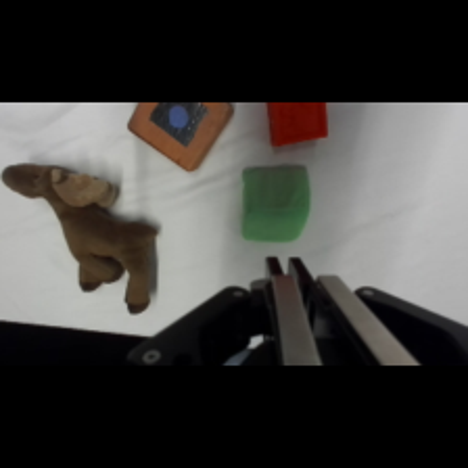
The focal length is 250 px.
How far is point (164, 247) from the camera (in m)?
0.374
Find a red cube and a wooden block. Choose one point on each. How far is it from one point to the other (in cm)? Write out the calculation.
Red cube: pixel (289, 122), depth ≈ 26.8 cm
Wooden block: pixel (184, 132), depth ≈ 28.9 cm
Gap in the image plane ≈ 11.5 cm
Depth gap = 28.9 − 26.8 = 2.1 cm
Total distance = √(gap in the image plane² + depth gap²) = √(11.5² + 2.1²) = 11.7 cm
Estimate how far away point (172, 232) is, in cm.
36.7
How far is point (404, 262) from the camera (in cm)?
37.1
